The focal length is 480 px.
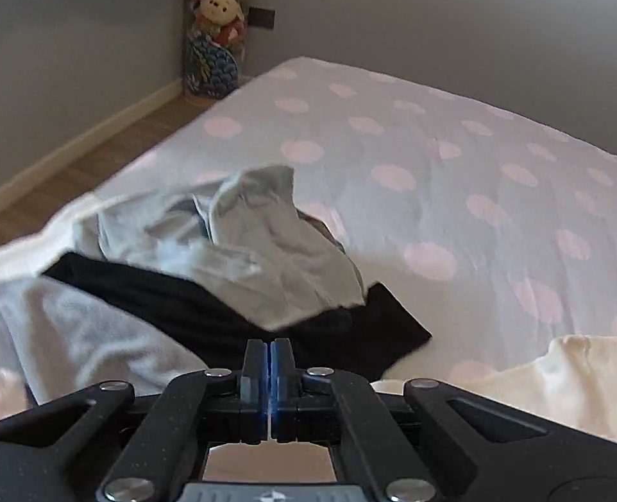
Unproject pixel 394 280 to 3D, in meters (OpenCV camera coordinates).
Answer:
(0.101, 0.035, 0.560)

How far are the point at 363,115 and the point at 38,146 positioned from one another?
3.488ft

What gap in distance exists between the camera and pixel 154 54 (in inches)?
69.30

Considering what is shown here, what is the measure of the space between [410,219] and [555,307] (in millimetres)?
238

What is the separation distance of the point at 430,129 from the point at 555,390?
60.4 centimetres

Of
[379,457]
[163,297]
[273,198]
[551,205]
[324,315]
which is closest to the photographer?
[379,457]

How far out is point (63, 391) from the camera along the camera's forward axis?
0.884ft

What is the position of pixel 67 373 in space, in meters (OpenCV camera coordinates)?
(-0.159, 0.083, 0.282)

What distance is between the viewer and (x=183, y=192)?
437mm

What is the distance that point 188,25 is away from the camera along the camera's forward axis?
1.877 m

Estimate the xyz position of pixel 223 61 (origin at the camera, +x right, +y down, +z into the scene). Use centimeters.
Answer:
(-35.7, -81.2, 191.9)

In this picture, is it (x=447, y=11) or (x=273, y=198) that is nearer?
(x=273, y=198)

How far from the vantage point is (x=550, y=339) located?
515 millimetres

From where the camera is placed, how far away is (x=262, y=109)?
0.893m

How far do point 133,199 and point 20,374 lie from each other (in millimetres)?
219

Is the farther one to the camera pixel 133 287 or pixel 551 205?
pixel 551 205

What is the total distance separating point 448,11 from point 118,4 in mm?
1248

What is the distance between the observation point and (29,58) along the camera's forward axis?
45.51 inches

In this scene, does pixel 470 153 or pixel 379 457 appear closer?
pixel 379 457

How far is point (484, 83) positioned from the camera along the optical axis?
176.5 cm

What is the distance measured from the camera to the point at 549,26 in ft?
5.077

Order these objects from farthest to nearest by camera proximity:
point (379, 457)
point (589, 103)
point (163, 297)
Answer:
point (589, 103) > point (163, 297) > point (379, 457)

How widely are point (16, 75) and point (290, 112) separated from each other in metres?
0.883
